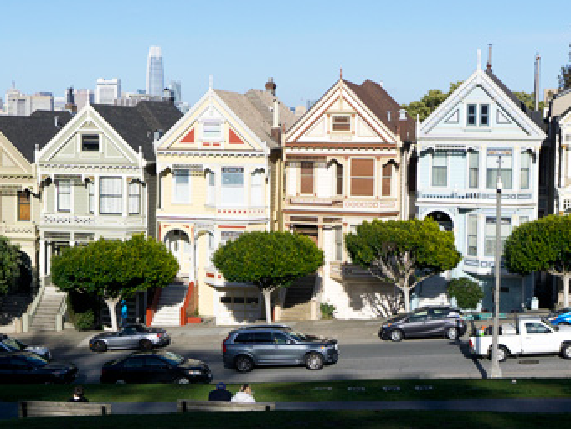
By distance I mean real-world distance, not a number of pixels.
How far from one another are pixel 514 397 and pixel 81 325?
29293 millimetres

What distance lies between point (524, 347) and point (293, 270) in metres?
13.7

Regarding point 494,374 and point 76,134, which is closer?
point 494,374

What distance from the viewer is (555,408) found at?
1034 inches

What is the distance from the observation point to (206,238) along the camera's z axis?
54589 millimetres

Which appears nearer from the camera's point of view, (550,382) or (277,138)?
(550,382)

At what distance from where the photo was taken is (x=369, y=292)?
177 ft

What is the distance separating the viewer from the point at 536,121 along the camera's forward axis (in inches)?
2149

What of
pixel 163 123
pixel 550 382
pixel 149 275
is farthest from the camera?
pixel 163 123

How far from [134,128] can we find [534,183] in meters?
22.1

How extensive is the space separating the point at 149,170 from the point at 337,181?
10273 millimetres

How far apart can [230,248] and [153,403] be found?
70.9 ft

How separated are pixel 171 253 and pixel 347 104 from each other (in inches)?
470

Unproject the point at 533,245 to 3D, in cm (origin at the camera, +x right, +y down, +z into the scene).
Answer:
(1112, 139, 4745)

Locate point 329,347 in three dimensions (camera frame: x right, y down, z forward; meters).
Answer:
(1.59, 4.91, 38.49)

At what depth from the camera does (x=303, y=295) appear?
54.7 m

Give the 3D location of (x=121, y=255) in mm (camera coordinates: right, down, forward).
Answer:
(-7919, 1982, 49592)

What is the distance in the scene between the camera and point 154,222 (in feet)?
185

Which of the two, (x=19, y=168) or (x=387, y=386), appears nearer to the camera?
(x=387, y=386)

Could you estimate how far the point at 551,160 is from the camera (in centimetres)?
5579

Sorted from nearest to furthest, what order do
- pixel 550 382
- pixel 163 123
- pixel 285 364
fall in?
pixel 550 382, pixel 285 364, pixel 163 123

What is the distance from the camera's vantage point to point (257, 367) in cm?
3914

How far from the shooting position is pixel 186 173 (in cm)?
5493
